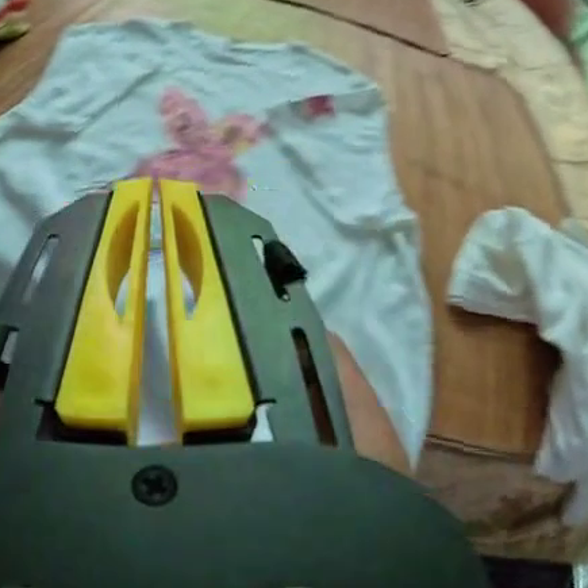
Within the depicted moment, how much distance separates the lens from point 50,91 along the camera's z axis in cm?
38.3

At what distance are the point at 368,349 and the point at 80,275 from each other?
31.1cm

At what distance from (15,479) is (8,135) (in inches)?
18.44

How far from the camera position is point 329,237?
1.335 feet

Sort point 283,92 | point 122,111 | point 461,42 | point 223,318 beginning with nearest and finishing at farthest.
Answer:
point 223,318
point 122,111
point 283,92
point 461,42

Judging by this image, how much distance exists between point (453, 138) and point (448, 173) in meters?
0.091

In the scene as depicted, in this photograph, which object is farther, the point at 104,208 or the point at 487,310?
the point at 487,310

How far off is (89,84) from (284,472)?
54.9 cm

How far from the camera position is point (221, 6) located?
60.3cm

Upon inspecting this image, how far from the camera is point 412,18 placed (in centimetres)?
79.3

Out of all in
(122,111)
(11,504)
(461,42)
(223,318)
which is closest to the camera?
(11,504)

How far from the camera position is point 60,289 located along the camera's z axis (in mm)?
71

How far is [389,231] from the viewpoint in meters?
0.430

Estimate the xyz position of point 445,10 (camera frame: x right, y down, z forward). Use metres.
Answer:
(0.510, -0.757, 0.895)

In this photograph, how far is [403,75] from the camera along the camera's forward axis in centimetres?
62.8

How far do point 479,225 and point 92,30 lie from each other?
2.186ft

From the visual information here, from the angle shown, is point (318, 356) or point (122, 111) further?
point (122, 111)

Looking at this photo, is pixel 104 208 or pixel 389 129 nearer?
pixel 104 208

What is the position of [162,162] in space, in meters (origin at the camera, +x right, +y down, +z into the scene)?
(-0.144, -0.147, 0.391)

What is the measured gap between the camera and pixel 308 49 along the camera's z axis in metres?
0.569

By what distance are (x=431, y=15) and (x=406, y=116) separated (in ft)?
1.825

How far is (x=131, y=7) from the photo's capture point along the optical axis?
0.538 metres

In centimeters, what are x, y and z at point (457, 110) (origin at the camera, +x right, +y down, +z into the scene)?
(31.4, -30.1, 62.2)
